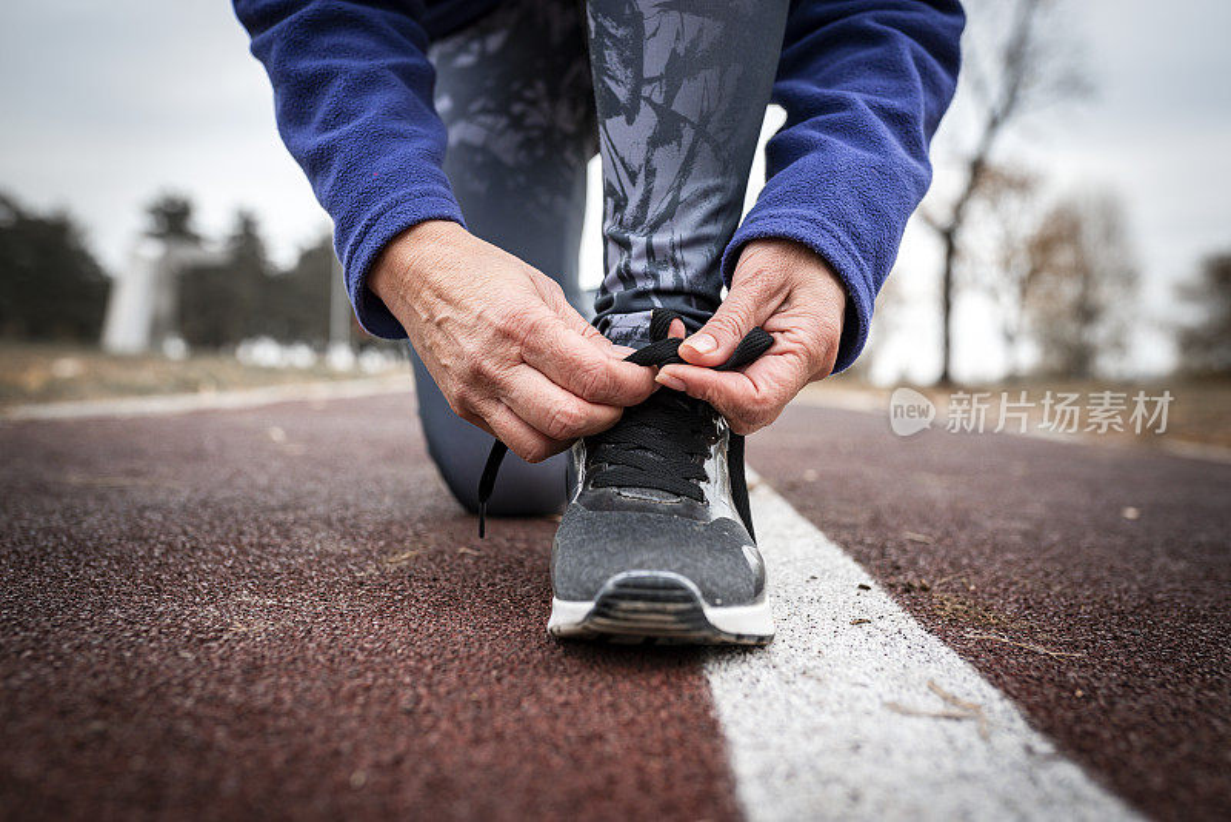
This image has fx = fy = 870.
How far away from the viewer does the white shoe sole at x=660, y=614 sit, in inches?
15.3 in
